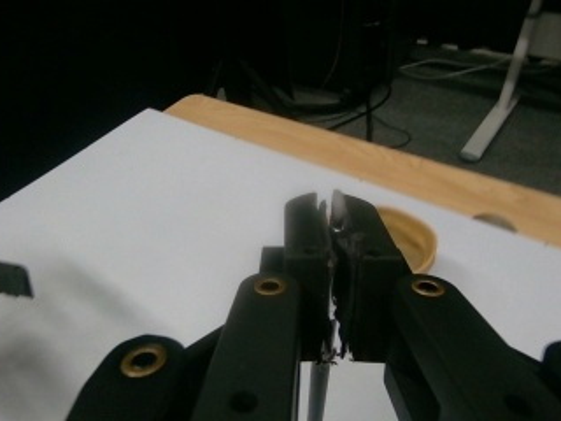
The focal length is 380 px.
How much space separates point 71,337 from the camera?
1.171ft

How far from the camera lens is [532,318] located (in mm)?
316

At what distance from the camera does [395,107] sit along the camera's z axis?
1.691 meters

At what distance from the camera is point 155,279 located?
0.393 m

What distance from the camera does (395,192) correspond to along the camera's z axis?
0.442 m

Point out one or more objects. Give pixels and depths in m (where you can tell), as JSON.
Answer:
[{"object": "stick", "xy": [318, 392]}, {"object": "pouch", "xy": [414, 239], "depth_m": 0.317}]

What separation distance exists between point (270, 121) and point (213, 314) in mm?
355

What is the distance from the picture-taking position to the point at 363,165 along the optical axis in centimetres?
51.2

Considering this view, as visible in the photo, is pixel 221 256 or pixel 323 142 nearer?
pixel 221 256

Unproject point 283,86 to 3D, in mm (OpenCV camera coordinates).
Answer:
(13, -552, 1701)

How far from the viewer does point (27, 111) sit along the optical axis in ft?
3.321

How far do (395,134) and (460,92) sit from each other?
1.460 ft

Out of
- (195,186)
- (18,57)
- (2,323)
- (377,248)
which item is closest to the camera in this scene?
(377,248)

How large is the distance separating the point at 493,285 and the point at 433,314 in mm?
331

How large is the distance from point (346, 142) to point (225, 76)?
1.157 m

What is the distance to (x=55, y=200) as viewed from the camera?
0.501 metres

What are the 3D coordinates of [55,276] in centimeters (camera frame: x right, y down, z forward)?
(-24.1, 7.1, 41.2)

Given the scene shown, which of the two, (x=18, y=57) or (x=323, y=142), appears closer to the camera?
(x=323, y=142)
